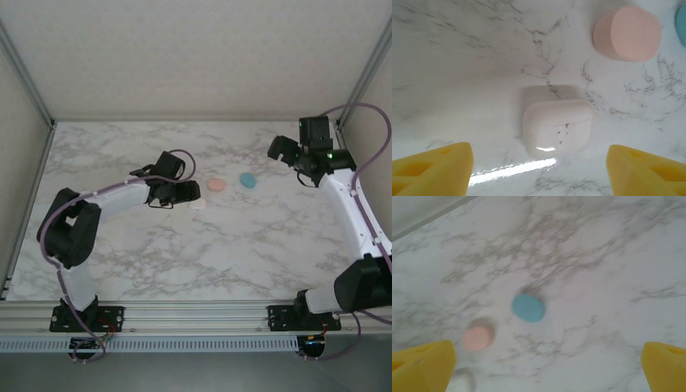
Robot, how far are your fingertips from the white case at column 462, row 382 (centimeters)? No need to be exact. 35 centimetres.
